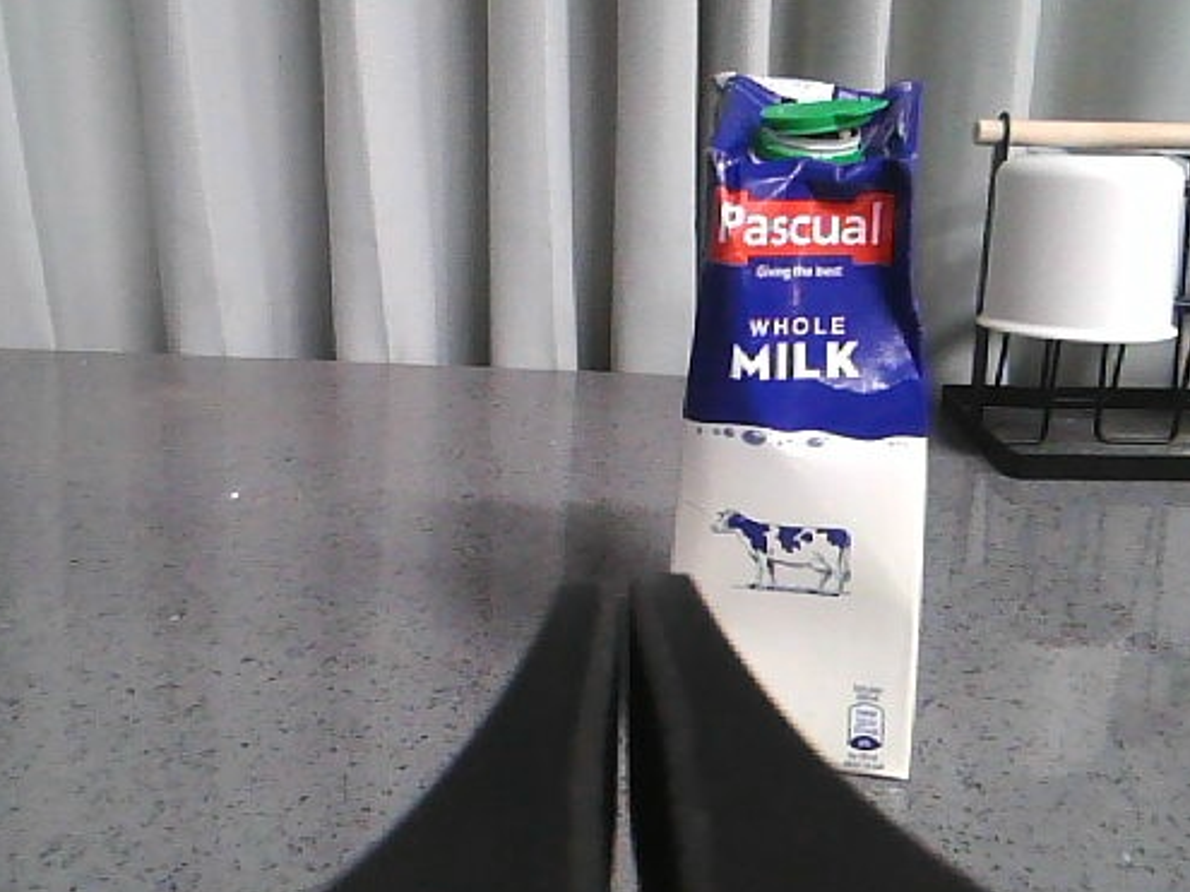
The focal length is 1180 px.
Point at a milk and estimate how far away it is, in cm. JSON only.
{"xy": [816, 400], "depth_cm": 32.1}
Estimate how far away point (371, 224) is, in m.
0.775
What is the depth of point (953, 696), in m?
0.402
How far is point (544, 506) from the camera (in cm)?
55.8
